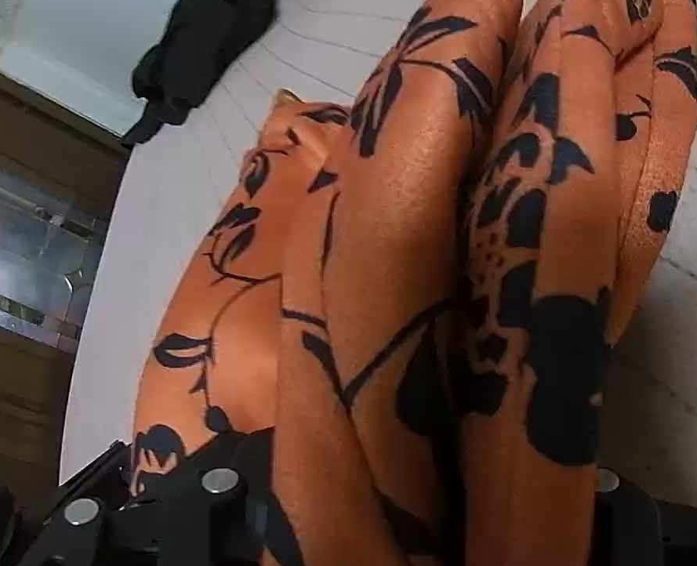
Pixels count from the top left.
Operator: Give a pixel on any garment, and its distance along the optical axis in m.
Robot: column 473, row 258, 0.07 metres
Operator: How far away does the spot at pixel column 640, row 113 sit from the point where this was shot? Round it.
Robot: 0.08 metres
